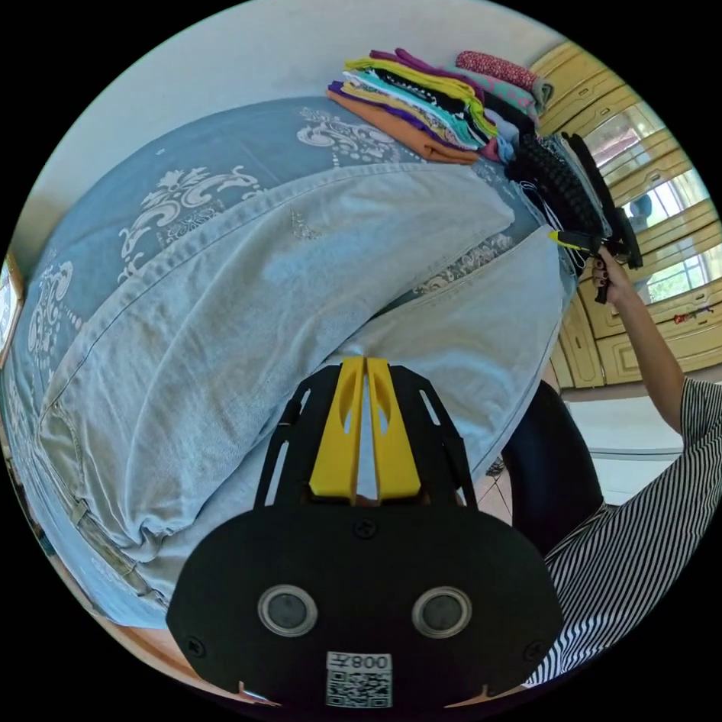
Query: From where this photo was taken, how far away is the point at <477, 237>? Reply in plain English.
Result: I'd say 41.0 centimeters.
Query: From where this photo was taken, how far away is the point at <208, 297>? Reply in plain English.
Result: I'd say 23.8 centimeters.
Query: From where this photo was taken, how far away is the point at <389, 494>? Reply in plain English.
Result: I'd say 6.0 centimeters.
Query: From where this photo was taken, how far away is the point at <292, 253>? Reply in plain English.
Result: I'd say 27.9 centimeters.
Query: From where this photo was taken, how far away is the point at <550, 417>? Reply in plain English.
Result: I'd say 34.3 centimeters.
